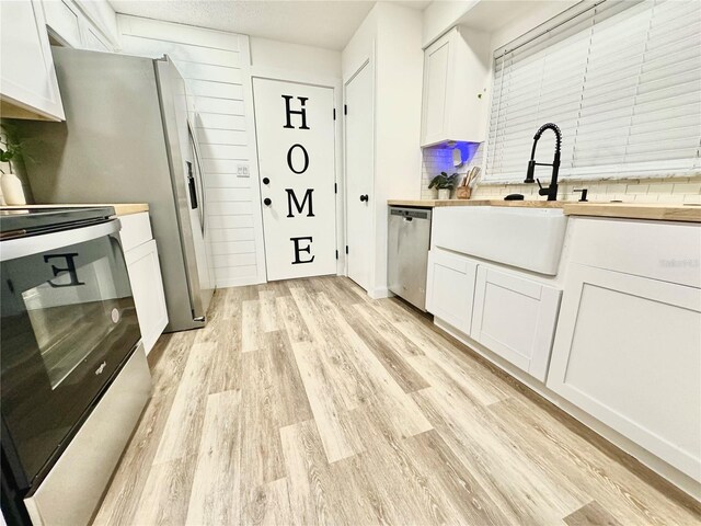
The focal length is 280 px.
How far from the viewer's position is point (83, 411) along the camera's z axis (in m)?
0.85

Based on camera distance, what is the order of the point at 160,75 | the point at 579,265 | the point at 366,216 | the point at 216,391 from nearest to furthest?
the point at 579,265 → the point at 216,391 → the point at 160,75 → the point at 366,216

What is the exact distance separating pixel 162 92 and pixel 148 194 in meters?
0.63

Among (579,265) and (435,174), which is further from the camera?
(435,174)

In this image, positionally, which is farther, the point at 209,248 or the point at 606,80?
the point at 209,248

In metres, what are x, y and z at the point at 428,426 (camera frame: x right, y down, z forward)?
(0.34, 0.71, 1.21)

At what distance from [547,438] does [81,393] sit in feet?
5.55

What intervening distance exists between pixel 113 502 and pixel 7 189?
59.8 inches

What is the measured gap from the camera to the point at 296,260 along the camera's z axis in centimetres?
328

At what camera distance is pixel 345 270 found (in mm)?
3430

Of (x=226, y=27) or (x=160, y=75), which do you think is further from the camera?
(x=226, y=27)

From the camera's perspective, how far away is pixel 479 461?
41.3 inches

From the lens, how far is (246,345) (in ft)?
6.14

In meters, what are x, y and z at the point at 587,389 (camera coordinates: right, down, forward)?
(0.95, 0.51, 1.12)

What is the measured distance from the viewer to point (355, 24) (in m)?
2.48

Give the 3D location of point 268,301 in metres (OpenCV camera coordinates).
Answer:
(-0.77, 0.37, 2.64)

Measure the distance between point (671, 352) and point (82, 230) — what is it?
1.94m

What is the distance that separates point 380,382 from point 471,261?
877 millimetres

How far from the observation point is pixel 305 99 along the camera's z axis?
2932 millimetres

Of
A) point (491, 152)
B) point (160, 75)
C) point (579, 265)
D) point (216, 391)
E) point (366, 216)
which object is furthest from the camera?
point (366, 216)

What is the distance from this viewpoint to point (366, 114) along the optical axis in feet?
8.30

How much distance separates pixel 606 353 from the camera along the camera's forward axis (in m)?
1.04

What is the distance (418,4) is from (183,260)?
2.64 m
